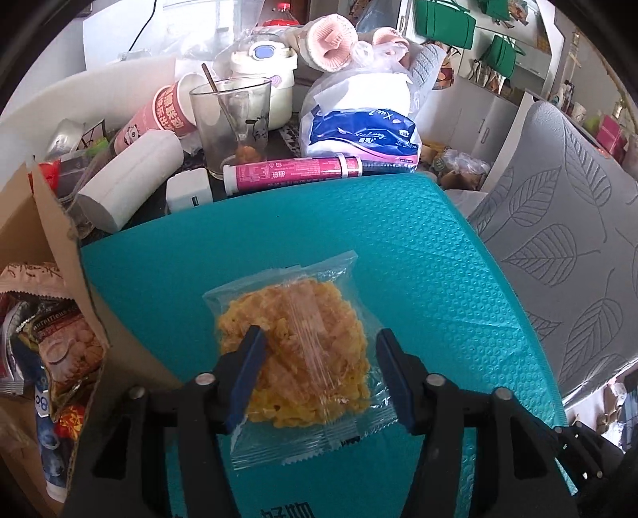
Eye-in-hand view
depth at the point at [442, 356]	14.5 cm.
the teal mat located at [398, 247] z-depth	19.6 cm.
farther object (the point at [315, 463] | the pink tube located at [291, 174])	The pink tube located at [291, 174].
greater camera distance (the tissue pack located at [358, 130], the point at [395, 240])	The tissue pack located at [358, 130].
the spoon located at [210, 78] camera range	19.5 cm.
camera depth of the yellow waffle cake located at [302, 350]	11.9 cm.
